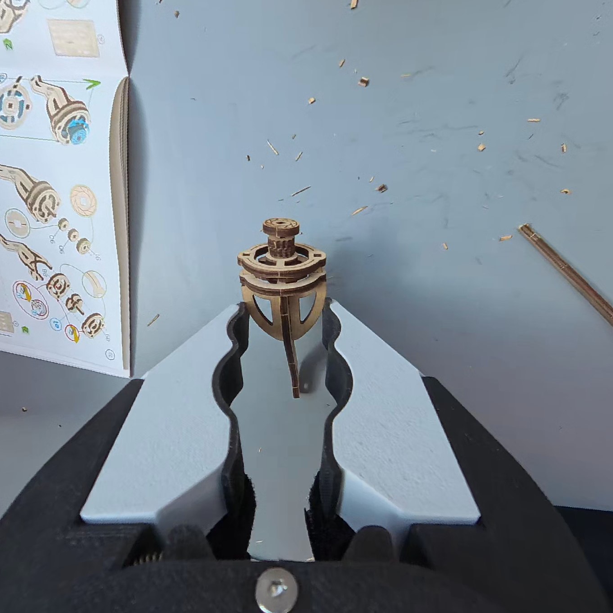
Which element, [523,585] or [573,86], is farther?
[573,86]

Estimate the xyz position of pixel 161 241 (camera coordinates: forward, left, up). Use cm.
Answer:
(18.8, 7.6, 3.2)

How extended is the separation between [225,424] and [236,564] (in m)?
0.031

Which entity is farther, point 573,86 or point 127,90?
point 127,90

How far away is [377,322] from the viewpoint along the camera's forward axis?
0.176m

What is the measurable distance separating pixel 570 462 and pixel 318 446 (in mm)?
118

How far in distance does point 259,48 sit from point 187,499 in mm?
178

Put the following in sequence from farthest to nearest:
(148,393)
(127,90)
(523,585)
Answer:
(127,90), (148,393), (523,585)

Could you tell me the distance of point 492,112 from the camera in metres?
0.155

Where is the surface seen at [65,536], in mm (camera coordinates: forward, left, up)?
(55, 40, -39)

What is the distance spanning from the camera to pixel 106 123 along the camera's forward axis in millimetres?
169

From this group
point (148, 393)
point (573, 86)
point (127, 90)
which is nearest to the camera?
point (148, 393)

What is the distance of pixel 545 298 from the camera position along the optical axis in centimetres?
16.2

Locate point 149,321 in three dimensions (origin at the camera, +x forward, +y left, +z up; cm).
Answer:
(19.7, 8.8, -1.0)

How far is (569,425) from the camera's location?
0.550 feet

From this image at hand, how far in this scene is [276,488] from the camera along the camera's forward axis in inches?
7.89

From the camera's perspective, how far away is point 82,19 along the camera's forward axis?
17.0 centimetres

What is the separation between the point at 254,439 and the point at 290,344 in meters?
0.083

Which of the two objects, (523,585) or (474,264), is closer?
(523,585)

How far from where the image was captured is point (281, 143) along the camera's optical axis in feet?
0.559

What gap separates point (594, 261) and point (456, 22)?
10.8 cm

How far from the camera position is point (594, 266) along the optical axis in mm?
157

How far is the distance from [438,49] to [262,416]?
181 millimetres
